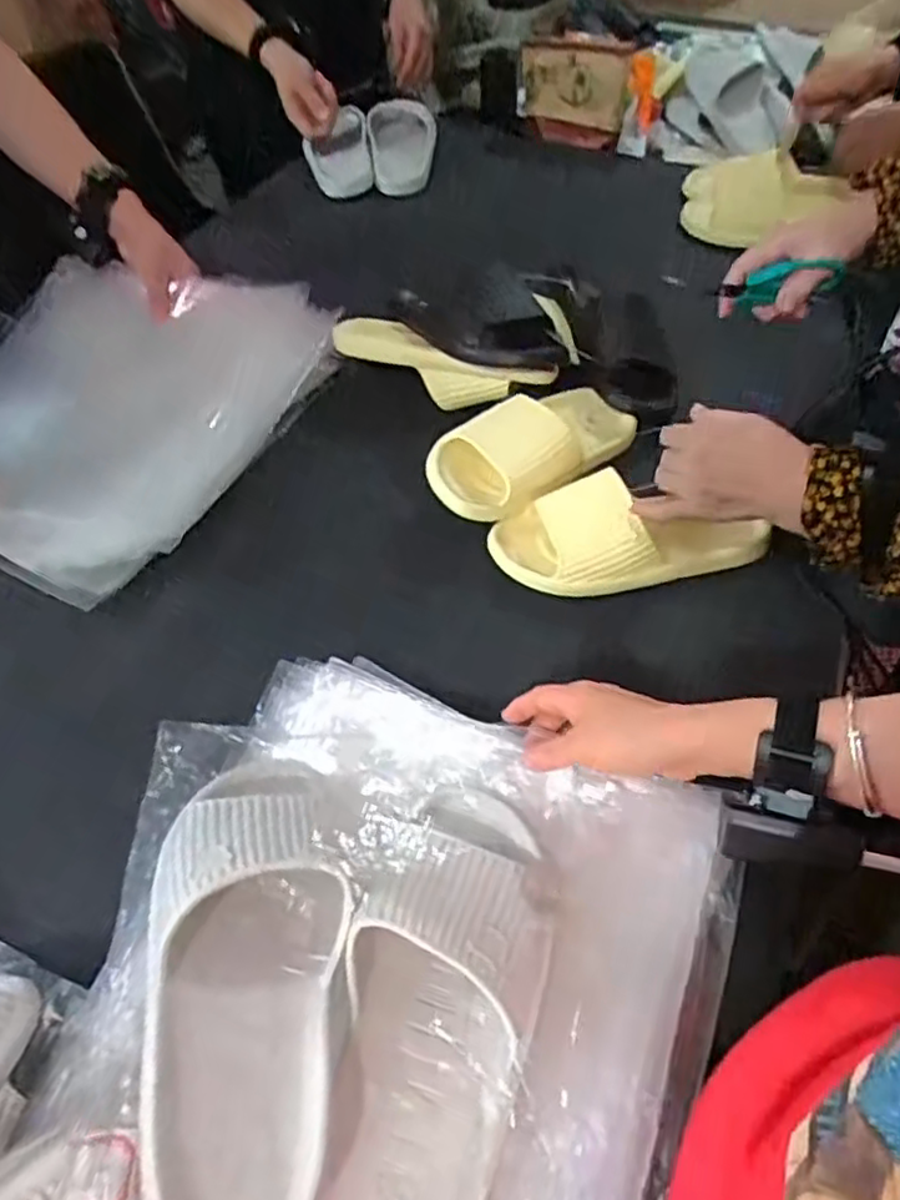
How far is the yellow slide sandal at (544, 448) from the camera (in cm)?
74.6
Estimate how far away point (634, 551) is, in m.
0.65
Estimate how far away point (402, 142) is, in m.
1.27
